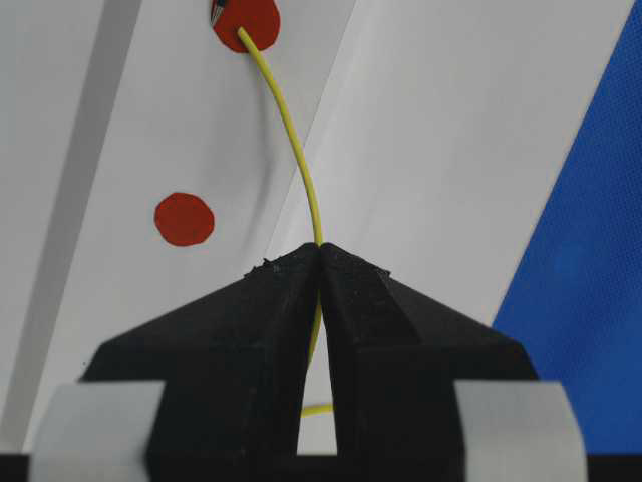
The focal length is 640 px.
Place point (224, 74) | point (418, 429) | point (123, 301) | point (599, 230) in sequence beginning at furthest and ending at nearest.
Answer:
point (599, 230) > point (123, 301) > point (224, 74) > point (418, 429)

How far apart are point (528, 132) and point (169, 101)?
11.9cm

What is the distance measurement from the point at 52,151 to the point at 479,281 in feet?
0.494

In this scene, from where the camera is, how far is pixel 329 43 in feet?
0.553

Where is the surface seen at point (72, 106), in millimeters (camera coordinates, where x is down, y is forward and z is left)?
(-40, 195, 72)

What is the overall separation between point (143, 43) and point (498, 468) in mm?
140

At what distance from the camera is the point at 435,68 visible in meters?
0.205

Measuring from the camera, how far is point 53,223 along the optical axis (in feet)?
0.678

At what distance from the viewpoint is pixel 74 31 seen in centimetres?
18.9

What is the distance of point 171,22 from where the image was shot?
0.163m

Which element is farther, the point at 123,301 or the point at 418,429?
the point at 123,301

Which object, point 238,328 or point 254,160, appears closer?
point 238,328

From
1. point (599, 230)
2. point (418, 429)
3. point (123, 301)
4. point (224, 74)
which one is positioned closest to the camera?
point (418, 429)

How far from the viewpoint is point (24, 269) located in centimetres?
21.1

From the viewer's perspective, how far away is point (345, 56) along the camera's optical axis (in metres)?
0.199

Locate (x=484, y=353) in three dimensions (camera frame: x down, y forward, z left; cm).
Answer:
(1.3, 7.4, -2.0)

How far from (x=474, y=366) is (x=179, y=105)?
0.124 m

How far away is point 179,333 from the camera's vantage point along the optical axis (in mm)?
80

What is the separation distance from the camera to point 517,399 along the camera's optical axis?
67mm

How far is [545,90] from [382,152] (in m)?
0.058

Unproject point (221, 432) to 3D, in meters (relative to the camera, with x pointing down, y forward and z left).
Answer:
(0.019, 0.062, 0.009)

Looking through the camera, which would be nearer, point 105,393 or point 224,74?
point 105,393

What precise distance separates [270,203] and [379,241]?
5.0 cm
